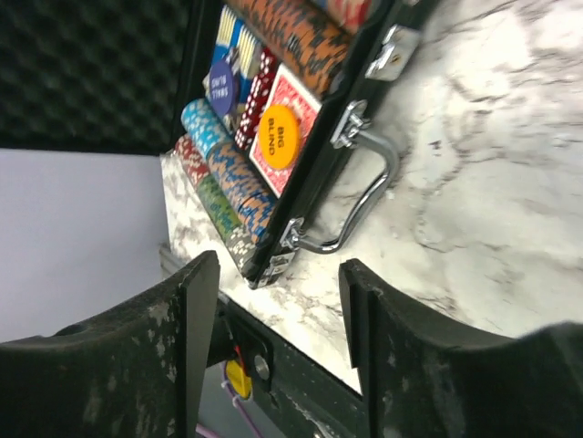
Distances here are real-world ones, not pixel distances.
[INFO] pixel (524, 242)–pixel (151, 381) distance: 18 cm.
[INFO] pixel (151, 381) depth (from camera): 8 cm.
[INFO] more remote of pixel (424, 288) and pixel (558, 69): Pixel (424, 288).
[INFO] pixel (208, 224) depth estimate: 50 cm.
